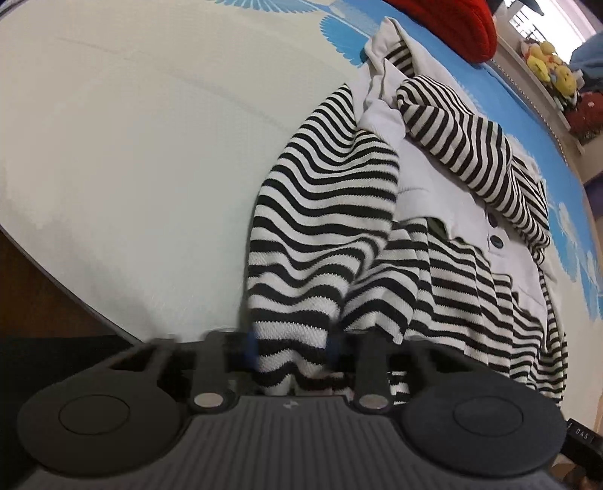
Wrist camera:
The spot at (450, 310) sits 8 in from the camera.
Looking through the camera, the spot at (467, 72) is about 22 in away.
Along the camera's viewing axis, the spot at (409, 245) is 8 in out.
In this image, the depth of the spot at (357, 24) is roughly 16 in.
Relative to the camera, the spot at (142, 322) sits at a depth of 6 in.
